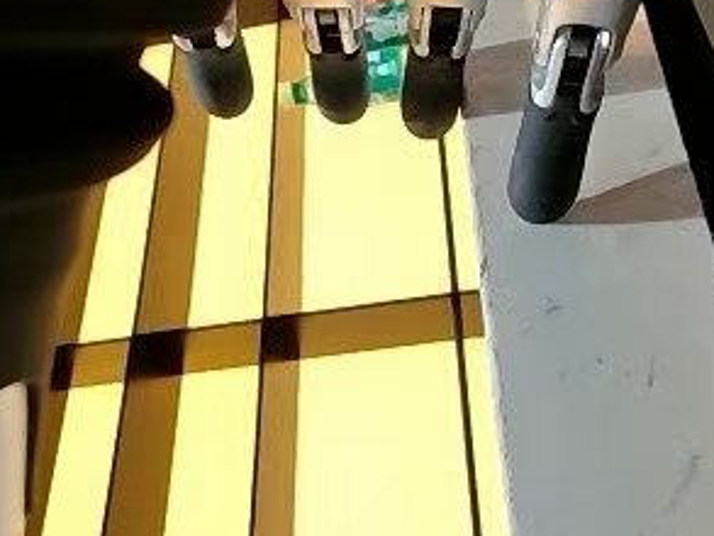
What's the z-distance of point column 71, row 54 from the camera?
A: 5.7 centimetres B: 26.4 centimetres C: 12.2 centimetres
A

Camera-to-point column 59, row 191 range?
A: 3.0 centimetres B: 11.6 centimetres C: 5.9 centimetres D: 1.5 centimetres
C

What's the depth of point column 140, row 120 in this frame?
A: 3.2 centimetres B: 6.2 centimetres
B

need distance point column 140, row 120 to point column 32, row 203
1.0 centimetres.

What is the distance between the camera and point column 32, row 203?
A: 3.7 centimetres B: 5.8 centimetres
B

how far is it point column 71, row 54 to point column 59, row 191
1.0 centimetres.

